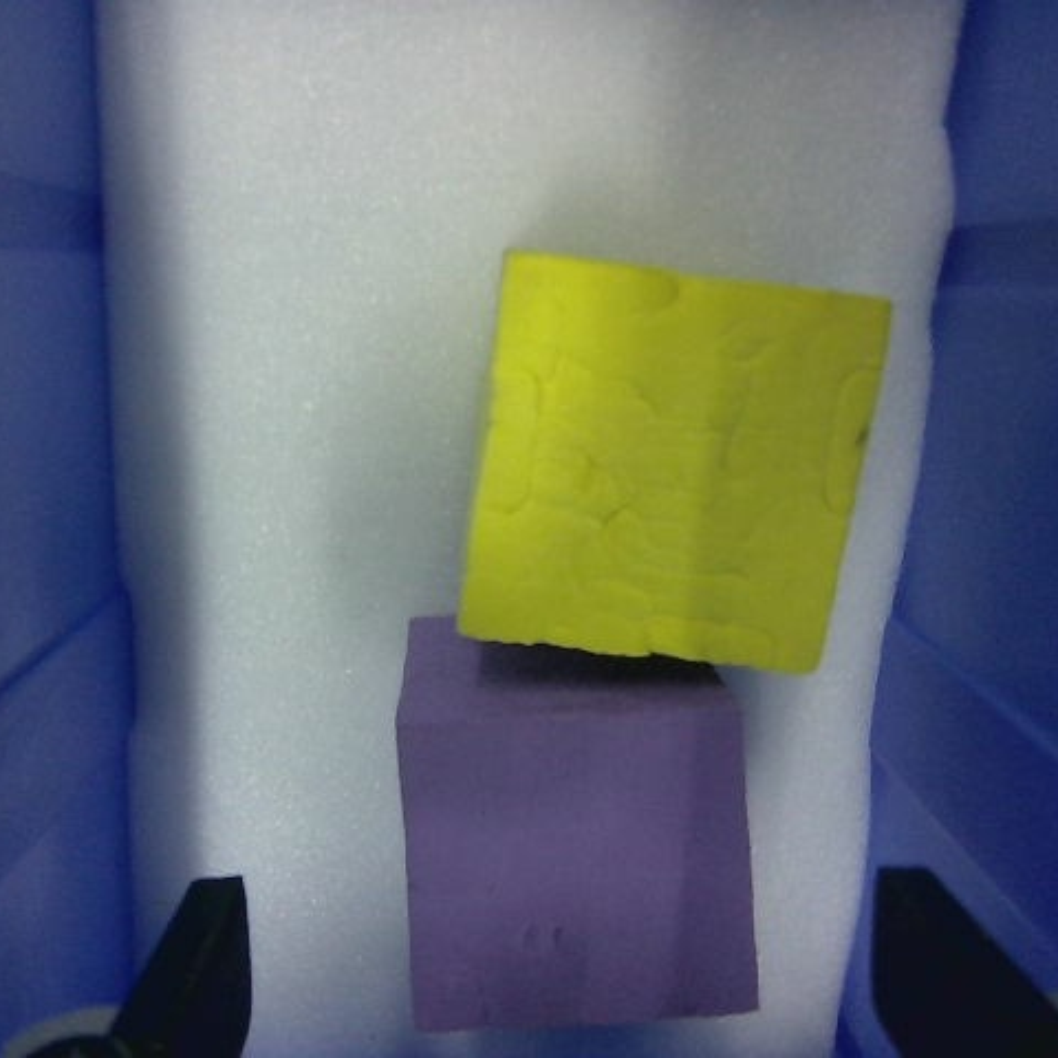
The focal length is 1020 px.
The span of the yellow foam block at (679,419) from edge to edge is 5.8 centimetres.
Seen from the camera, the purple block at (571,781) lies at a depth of 17.0 centimetres.
